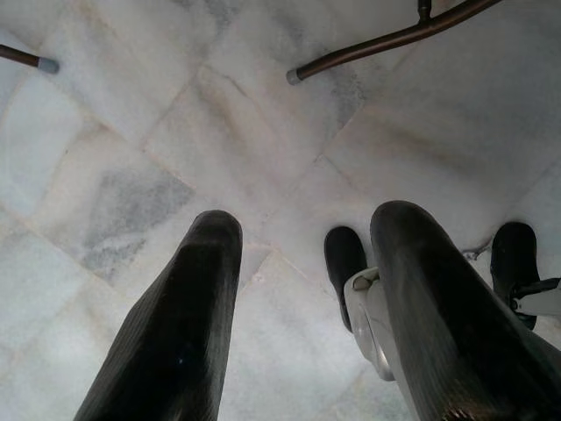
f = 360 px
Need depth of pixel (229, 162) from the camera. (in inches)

The depth is 25.9 inches.

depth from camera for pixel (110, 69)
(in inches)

Close to 26.3 inches.

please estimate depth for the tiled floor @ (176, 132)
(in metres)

Estimated at 0.663 metres.

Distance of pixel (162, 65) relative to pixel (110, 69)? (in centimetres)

Around 10.3 centimetres, point to point.

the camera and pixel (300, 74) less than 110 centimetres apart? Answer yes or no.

Yes.

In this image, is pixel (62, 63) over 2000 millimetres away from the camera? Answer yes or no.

No.

